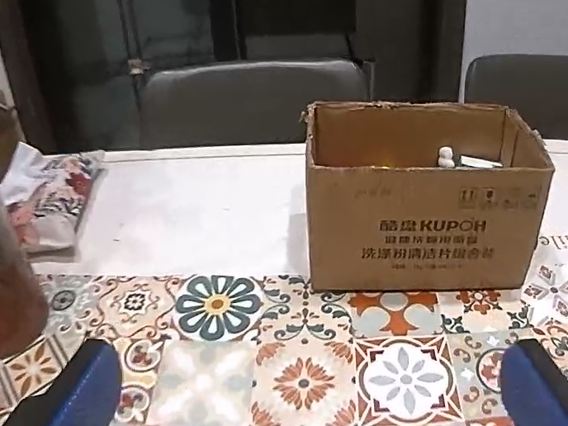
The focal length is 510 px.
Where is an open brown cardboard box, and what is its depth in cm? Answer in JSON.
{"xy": [428, 215], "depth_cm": 46.5}
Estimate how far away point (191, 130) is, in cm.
81.2
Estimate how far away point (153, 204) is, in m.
0.680
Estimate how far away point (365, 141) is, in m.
0.584
